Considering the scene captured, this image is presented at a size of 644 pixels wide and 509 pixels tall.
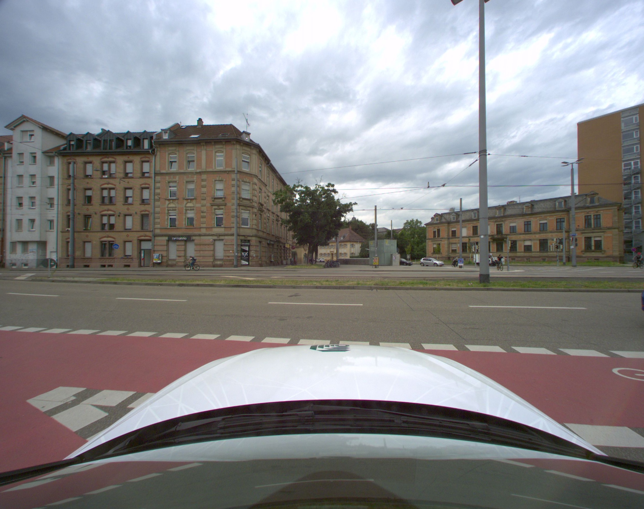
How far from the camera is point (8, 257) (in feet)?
101

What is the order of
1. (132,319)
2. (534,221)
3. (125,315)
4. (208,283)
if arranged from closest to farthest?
(132,319), (125,315), (208,283), (534,221)

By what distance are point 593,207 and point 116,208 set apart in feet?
256

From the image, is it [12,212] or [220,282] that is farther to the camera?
[12,212]

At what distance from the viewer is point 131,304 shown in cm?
782

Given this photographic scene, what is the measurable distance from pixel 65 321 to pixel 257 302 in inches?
180

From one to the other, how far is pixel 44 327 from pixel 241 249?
80.9 ft

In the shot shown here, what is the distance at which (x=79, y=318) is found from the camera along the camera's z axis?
241 inches

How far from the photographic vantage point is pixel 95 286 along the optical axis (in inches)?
477

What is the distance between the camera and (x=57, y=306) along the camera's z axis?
7714mm

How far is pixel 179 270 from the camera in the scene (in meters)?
26.4

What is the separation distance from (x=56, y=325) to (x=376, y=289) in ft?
30.8

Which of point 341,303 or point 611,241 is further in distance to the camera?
point 611,241

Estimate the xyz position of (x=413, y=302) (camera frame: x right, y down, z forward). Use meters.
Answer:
(2.65, 1.49, 7.34)

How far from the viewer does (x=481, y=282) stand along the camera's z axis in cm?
1099

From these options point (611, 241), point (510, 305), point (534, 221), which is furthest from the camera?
point (534, 221)

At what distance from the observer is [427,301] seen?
7.49 metres

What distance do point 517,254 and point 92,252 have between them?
252ft

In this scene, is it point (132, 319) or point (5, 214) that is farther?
point (5, 214)

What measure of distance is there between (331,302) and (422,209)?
53.5ft

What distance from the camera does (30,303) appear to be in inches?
327

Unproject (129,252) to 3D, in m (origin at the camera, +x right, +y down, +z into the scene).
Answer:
(-24.60, -0.07, 30.07)

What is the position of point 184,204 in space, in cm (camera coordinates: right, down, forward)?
(-1740, -591, 2954)
